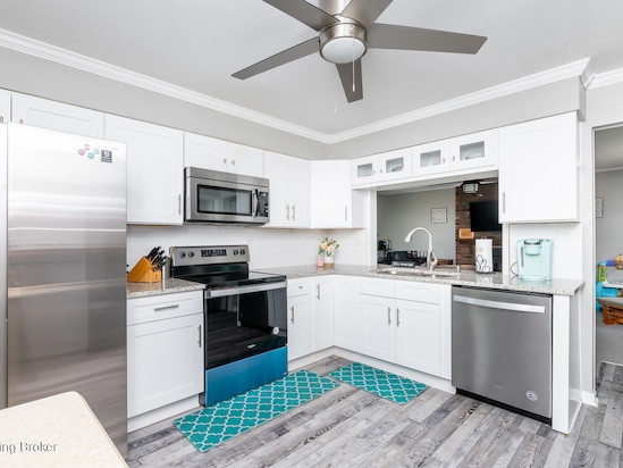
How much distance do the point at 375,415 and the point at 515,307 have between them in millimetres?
1229

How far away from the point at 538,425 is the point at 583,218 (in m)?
1.55

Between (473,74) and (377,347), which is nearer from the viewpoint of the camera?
(473,74)

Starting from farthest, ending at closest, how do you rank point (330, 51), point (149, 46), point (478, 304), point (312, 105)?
point (312, 105), point (478, 304), point (149, 46), point (330, 51)

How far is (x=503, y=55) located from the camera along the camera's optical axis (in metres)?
2.43

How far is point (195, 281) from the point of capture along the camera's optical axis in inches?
108

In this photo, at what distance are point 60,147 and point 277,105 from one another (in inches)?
76.7

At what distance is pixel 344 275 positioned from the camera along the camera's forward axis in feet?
11.7

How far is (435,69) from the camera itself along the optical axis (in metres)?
2.63

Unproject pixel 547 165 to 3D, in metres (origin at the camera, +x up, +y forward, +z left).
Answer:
(0.52, 2.69, -1.77)

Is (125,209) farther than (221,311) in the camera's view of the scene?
No

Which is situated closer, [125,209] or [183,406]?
[125,209]

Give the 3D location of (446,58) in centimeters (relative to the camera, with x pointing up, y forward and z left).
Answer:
(122, 246, -93)

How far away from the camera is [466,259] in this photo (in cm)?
675

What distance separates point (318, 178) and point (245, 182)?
107 centimetres

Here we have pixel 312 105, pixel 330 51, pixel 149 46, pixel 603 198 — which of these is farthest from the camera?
pixel 603 198

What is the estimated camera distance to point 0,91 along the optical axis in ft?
6.64

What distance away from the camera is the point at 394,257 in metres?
7.14

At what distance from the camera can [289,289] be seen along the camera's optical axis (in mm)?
3223

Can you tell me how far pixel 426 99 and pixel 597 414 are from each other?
2743 millimetres

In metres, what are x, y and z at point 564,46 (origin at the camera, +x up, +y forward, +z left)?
(1.21, 2.32, -1.63)

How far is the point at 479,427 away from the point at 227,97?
318 cm

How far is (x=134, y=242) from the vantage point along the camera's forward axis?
2.80m
